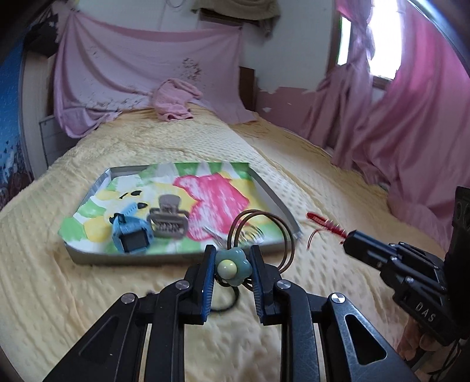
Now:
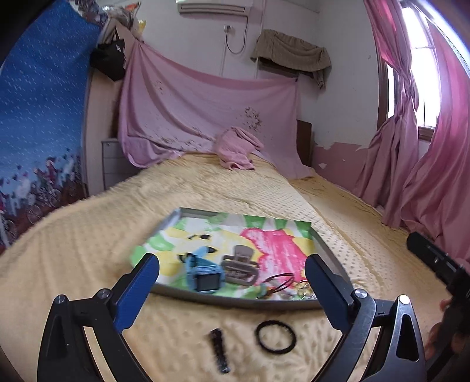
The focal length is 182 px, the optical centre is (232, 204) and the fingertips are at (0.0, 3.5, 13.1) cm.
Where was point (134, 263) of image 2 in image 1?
[65, 236]
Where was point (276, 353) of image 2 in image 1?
[219, 312]
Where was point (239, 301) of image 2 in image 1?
[167, 257]
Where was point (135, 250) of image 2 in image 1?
[64, 223]
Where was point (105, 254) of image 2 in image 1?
[45, 236]
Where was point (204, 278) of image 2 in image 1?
[129, 237]
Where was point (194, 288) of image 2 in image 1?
[123, 250]
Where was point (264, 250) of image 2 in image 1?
[198, 197]
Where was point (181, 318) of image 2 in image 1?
[115, 286]
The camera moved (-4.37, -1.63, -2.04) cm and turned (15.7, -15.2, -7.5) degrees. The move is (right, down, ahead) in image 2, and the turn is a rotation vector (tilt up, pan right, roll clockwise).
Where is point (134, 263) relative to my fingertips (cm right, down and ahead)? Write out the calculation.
In image 1: (65, 236)
Lens distortion: too large to triangulate
Estimated depth ~ 21.8 cm
Right of the camera ~ -13.6 cm
Down from the camera ~ 8.1 cm
From the fingertips = (right, down, depth) - fingertips = (-13.6, 8.1, 21.8) - (0.0, 3.5, 13.1) = (-13.6, 4.6, 8.7) cm
Between the fingers? no
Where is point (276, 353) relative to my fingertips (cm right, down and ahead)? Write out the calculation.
In image 1: (219, 312)
Lens distortion: too large to triangulate
Estimated depth ~ 15.5 cm
Right of the camera ~ 5.2 cm
Down from the camera ~ 17.5 cm
From the fingertips = (right, down, depth) - fingertips = (5.2, 17.5, 15.5) - (0.0, 3.5, 13.1) = (5.2, 14.0, 2.4) cm
Between the fingers? no
